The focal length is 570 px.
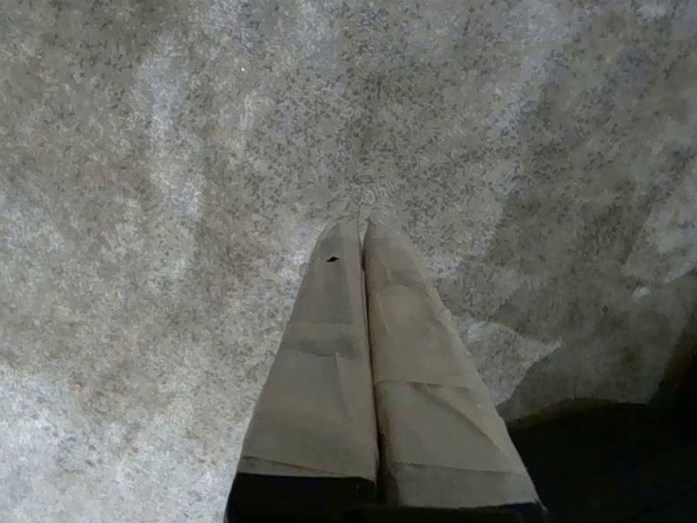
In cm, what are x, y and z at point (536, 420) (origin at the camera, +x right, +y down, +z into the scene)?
(16.4, 14.1, 51.2)

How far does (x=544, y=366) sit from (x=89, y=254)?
390 millimetres

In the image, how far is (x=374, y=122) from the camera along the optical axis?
1.349ft

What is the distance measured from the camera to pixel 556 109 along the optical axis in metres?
0.411

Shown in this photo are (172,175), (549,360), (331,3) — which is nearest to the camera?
(331,3)

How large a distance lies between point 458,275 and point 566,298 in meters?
0.090

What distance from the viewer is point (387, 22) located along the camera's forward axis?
0.386 m

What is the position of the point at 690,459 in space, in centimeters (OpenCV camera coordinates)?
(18.0, 10.5, 31.2)

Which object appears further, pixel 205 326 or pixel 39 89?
pixel 205 326

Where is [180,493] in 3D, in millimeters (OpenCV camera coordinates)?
(-165, 228, 543)

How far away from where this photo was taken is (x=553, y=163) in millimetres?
426

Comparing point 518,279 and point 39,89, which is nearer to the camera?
point 39,89

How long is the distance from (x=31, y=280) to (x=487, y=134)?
382 millimetres

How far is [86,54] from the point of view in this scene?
0.388 metres

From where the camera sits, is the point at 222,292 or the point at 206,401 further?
the point at 206,401

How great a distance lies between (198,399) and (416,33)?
0.350 metres

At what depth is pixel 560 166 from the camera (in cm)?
42.6

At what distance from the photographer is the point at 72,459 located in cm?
52.7

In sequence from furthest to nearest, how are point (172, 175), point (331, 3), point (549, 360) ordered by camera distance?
1. point (549, 360)
2. point (172, 175)
3. point (331, 3)

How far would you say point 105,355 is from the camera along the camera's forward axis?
48.2 centimetres

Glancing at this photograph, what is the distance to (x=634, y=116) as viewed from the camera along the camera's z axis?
0.413 meters

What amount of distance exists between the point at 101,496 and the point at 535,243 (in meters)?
0.472

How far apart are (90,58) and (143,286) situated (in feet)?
0.587
